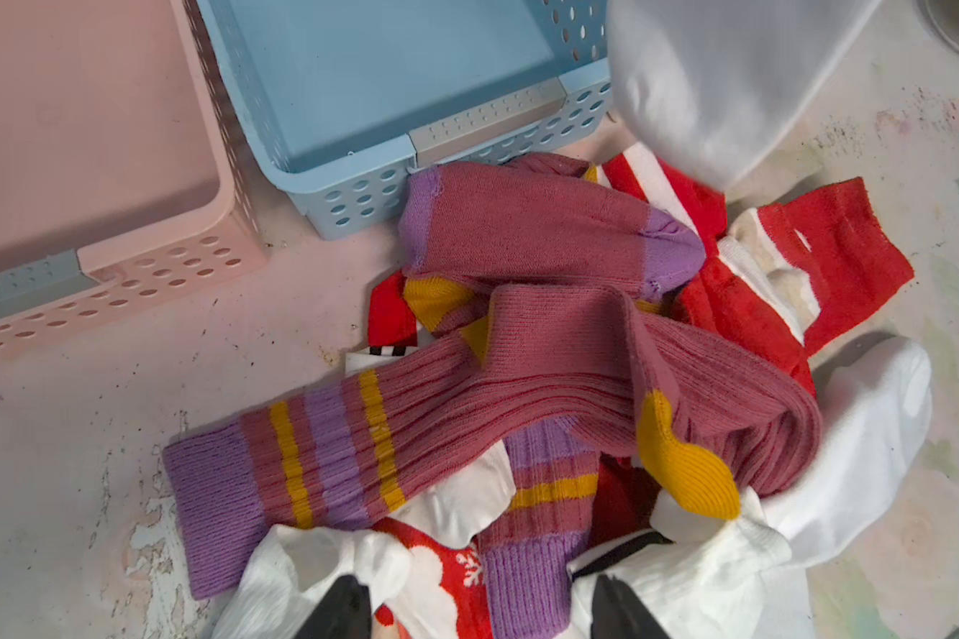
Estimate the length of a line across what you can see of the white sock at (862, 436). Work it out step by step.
Real size ~ 15.1 cm
Edge pixels: (792, 566), (914, 341)
Size in the image = sqrt((914 - 792)**2 + (566 - 341)**2) = 256 px
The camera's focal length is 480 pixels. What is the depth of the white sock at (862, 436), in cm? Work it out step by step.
Depth = focal length * real size / size in the image = 480 * 15.1 / 256 = 28.3 cm
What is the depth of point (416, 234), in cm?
25.7
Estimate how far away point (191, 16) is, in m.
0.237
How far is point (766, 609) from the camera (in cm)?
25.1
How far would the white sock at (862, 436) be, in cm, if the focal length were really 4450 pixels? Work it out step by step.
Depth = focal length * real size / size in the image = 4450 * 15.1 / 256 = 262.5 cm
